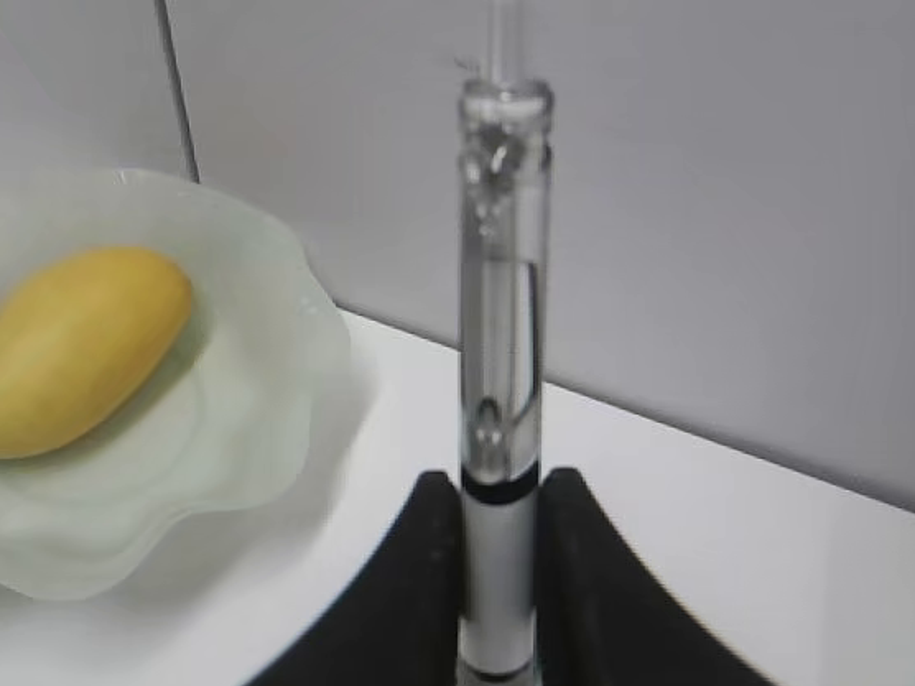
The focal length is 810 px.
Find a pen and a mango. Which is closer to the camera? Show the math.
Pen: pixel (504, 379), depth ≈ 9.3 cm
Mango: pixel (71, 344), depth ≈ 33.1 cm
Compare the depths: 9.3 < 33.1
Closer to the camera: pen
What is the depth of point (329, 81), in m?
0.323
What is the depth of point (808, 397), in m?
0.378
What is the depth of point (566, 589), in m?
0.087
